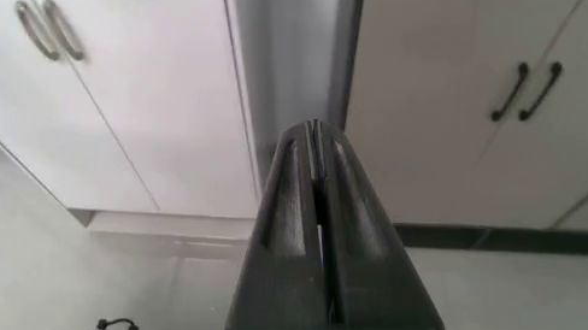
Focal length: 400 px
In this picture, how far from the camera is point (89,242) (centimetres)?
113.0 cm

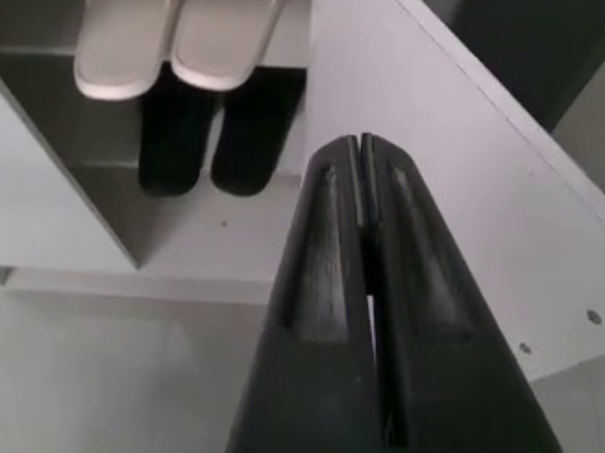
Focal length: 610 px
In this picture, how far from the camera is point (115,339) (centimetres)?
112.8 cm

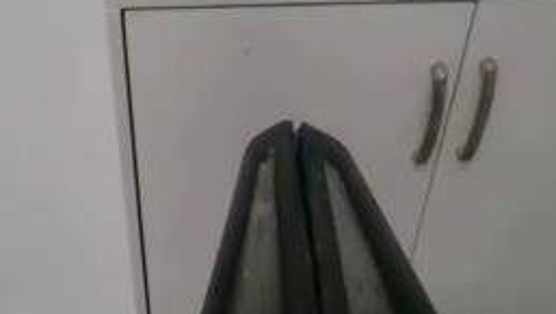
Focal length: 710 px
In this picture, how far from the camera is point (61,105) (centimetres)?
86.4 cm

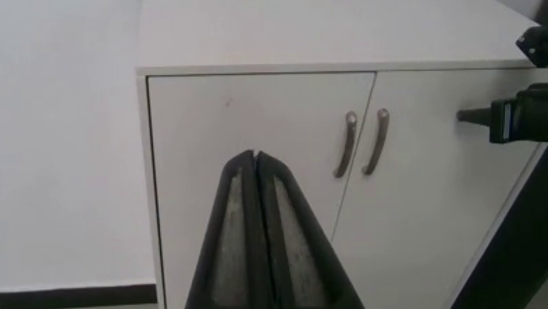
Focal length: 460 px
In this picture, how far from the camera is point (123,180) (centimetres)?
90.9 cm

